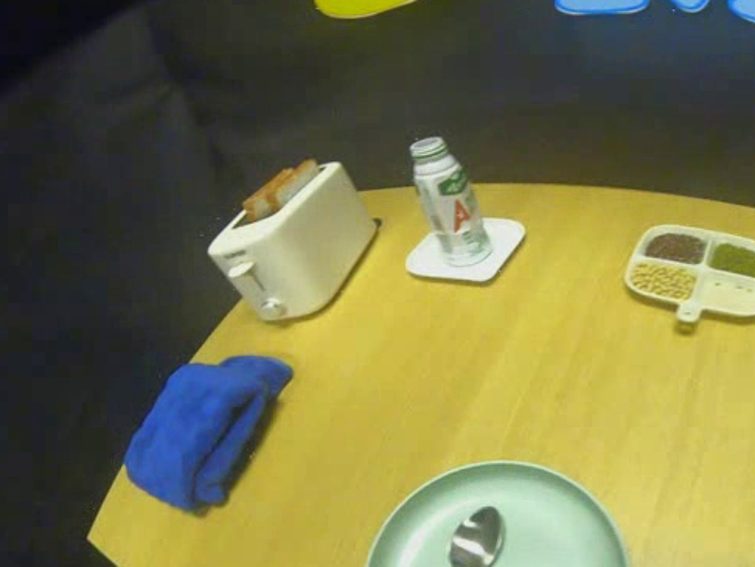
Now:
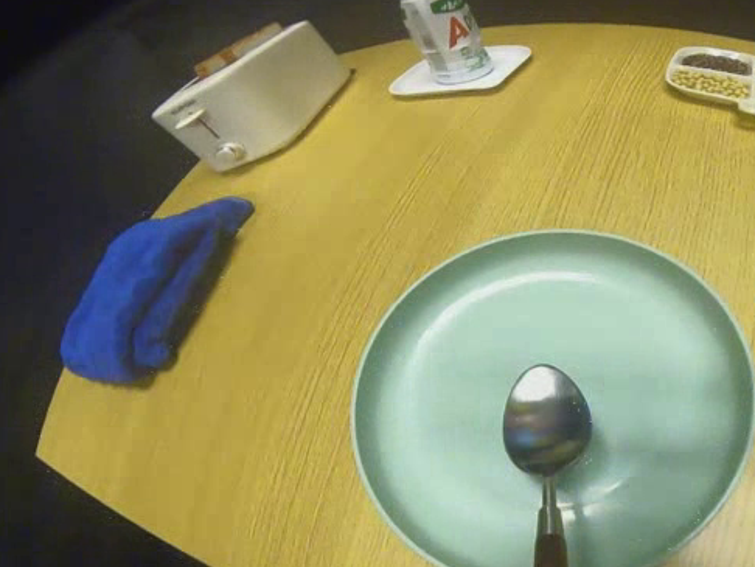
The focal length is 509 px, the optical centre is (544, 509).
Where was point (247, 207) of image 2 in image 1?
[287, 372]
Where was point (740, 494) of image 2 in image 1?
out of view
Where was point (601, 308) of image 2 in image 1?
[540, 516]
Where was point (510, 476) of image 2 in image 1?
out of view
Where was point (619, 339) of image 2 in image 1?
[549, 540]
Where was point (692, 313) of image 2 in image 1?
[596, 536]
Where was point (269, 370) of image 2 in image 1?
[303, 528]
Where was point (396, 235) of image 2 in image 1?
[404, 432]
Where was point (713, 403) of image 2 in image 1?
out of view
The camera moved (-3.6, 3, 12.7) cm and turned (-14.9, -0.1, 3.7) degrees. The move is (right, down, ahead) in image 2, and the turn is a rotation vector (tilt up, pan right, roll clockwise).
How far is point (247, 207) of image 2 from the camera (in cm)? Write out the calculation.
Match in image 1: (287, 372)
Lens distortion: too large to triangulate
Estimated depth ≈ 31.4 cm
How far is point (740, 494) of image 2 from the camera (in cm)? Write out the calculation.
Match in image 1: out of view, so can't triangulate
Estimated depth ≈ 23.9 cm
